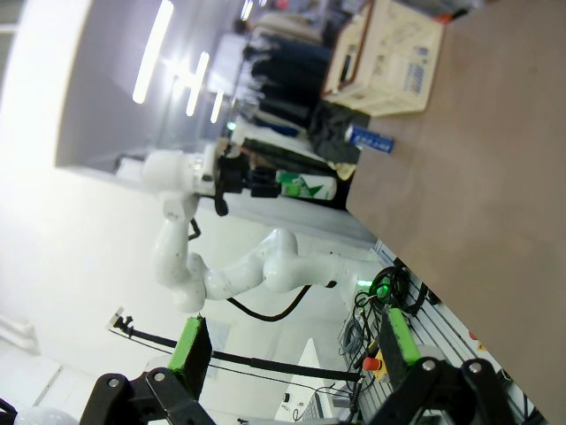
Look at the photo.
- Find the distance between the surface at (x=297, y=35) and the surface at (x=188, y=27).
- Around 1.32 m
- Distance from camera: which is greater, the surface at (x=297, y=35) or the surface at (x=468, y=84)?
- The surface at (x=297, y=35)
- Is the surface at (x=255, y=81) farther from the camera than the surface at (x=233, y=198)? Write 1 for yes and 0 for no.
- 0
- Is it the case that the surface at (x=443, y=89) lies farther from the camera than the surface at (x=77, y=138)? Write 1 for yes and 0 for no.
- 0
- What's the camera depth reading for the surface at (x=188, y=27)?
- Around 2.35 m
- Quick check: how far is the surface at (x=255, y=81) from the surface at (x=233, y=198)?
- Around 0.65 m
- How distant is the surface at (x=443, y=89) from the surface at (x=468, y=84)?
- Around 0.09 m
